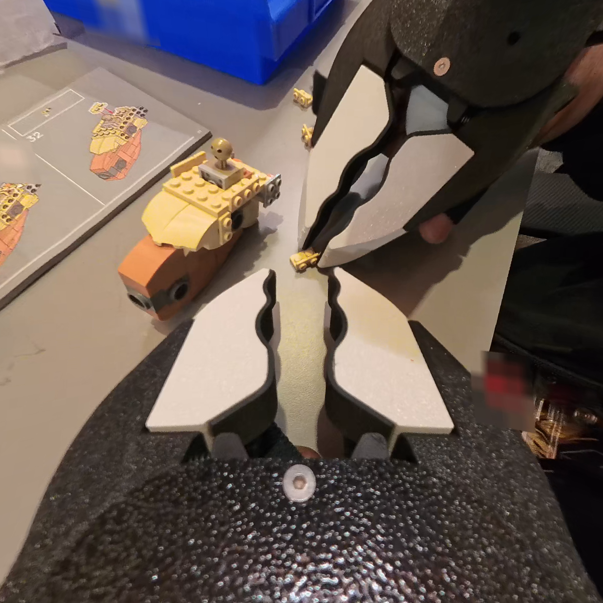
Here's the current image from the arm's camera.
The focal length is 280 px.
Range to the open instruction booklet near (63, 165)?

19.5 cm

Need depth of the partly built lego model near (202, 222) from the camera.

12.7 cm

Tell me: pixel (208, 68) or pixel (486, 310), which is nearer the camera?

Pixel (486, 310)

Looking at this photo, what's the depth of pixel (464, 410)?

6.6 cm

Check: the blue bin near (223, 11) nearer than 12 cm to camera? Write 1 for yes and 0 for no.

0

